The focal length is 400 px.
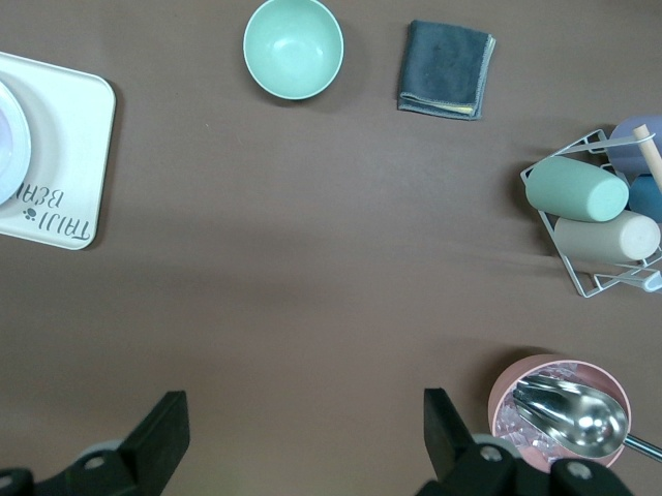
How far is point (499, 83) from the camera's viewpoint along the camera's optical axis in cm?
59.0

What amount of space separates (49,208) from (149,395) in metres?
0.34

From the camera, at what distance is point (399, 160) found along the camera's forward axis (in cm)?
60.7

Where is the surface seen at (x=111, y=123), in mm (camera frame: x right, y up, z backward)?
(-334, 190, -596)

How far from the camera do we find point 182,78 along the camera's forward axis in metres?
0.59

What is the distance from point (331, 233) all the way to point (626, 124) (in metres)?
0.43

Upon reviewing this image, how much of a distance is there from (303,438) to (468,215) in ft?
1.50

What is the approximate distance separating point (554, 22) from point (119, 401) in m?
0.90

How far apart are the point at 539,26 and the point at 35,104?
755 mm

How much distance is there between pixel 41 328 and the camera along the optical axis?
2.123 ft

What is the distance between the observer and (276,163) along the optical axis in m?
0.61

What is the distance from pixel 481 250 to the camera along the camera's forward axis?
62.6cm

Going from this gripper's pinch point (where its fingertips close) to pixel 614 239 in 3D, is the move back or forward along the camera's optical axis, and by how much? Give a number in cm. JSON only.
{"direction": "forward", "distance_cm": 30.5}

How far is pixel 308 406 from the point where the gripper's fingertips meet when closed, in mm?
541

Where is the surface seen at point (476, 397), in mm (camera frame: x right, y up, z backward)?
(237, -246, -661)

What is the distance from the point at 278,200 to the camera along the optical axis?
61.7 centimetres

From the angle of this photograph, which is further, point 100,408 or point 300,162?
point 100,408

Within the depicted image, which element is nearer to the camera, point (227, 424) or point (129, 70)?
point (129, 70)

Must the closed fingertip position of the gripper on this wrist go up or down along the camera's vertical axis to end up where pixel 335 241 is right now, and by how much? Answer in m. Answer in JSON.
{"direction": "up", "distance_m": 0.073}

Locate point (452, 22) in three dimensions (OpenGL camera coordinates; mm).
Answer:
(174, 333, -580)

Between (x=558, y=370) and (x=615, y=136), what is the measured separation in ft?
1.14

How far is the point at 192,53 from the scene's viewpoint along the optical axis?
0.59 metres

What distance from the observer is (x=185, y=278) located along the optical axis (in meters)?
0.64

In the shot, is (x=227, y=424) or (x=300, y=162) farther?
(x=227, y=424)

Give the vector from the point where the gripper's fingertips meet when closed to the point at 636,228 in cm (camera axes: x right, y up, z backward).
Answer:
(36.3, 8.4, -29.6)
